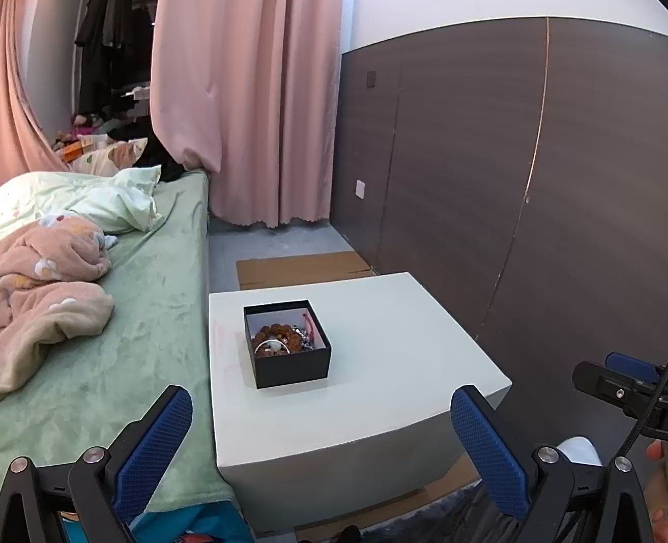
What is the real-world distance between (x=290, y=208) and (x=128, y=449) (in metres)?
1.966

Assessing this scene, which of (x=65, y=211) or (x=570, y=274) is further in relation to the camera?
(x=65, y=211)

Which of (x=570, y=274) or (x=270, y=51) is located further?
(x=270, y=51)

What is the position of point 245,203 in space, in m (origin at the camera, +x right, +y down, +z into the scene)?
(-0.540, -0.426, 1.847)

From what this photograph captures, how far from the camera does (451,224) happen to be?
40.89 inches

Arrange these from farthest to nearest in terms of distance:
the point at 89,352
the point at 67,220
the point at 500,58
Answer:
the point at 500,58 > the point at 67,220 > the point at 89,352

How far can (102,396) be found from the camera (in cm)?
32.8

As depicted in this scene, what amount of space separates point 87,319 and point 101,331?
38mm

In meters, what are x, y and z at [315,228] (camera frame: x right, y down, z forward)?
(-0.121, -0.287, 2.091)

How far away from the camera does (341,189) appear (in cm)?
192.0

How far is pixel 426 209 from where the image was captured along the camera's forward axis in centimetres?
116.7

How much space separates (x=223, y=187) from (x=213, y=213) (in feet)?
0.612

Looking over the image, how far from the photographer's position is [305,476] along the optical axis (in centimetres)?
34.5

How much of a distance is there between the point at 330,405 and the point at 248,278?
119.3cm

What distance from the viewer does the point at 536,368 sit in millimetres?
711

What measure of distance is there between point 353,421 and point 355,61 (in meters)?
1.811

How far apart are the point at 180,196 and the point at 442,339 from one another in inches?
44.39

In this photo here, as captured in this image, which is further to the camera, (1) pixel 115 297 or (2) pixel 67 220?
(2) pixel 67 220

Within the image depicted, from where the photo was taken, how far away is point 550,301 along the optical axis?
26.54 inches

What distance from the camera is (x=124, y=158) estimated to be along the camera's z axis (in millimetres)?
1468

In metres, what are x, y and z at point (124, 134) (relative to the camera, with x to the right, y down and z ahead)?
(-1.374, -0.953, 1.603)

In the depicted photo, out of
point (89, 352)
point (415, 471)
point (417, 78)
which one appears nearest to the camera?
point (89, 352)

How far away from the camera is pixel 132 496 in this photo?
5.5 centimetres
